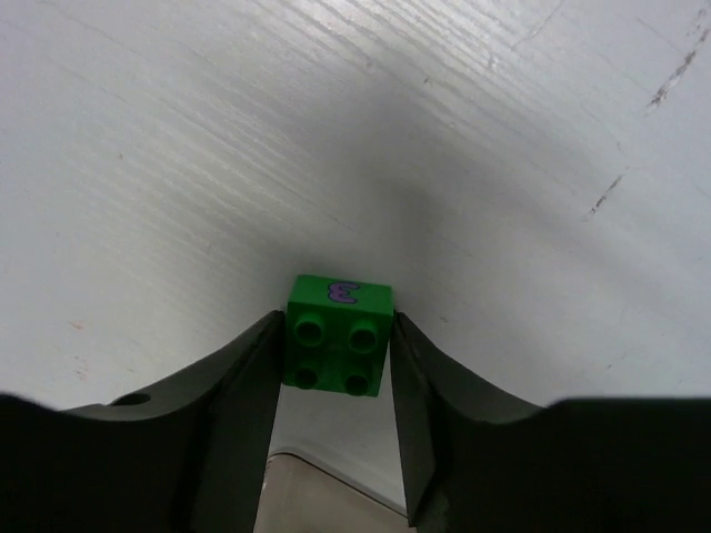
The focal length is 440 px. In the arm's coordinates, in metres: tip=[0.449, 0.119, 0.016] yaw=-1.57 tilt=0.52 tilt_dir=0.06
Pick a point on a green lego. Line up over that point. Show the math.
Green lego: at (339, 321)
Where the gripper would land: (337, 321)
Gap right in the image ≈ 0.002 m
Gap up in the image ≈ 0.009 m
Image right, in the arm's axes = (cos(yaw), sin(yaw)) = (cos(-1.57), sin(-1.57)) = (0.001, -1.000)
Image up, in the arm's axes = (-sin(yaw), cos(yaw)) = (1.000, 0.001)
Move = gap right × image right + gap up × image up = 0.002 × (0.001, -1.000) + 0.009 × (1.000, 0.001) = (0.009, -0.002) m
Target = tip + move = (0.449, 0.119) + (0.009, -0.002) = (0.458, 0.117) m
Length of the move = √(0.009² + (-0.002)²) = 0.009 m
Already lined up (within 0.02 m)? 0.009 < 0.02, so yes
